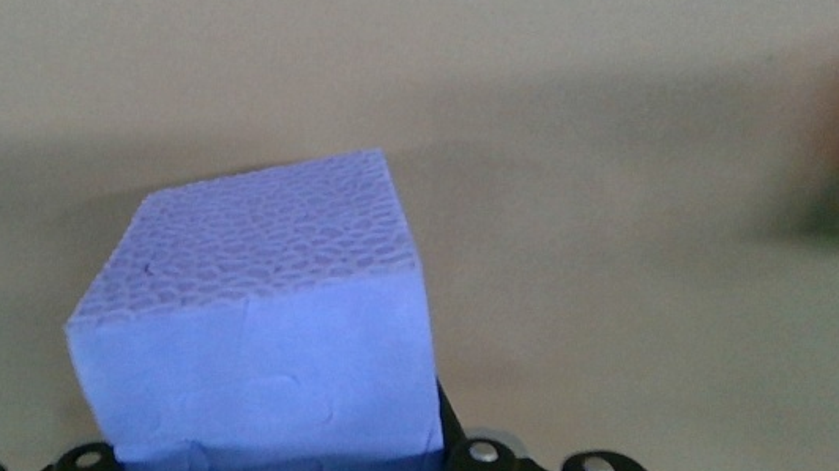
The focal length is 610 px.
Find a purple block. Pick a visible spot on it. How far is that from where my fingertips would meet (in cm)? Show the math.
Where the fingertips would meet: pixel (301, 389), depth ≈ 16.4 cm
Purple block: pixel (251, 339), depth ≈ 10.4 cm
Forward = object depth − fingertip depth = 10.4 − 16.4 = -6.0 cm
Right of the fingertips ≈ -0.5 cm
Down from the fingertips ≈ -3.0 cm
Straight-line distance = √(forward² + right² + down²) = √((-6.0)² + (-0.5)² + (-3.0)²) = 6.7 cm
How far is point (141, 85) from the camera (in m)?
0.182
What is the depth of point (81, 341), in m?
0.100
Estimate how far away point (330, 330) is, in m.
0.105
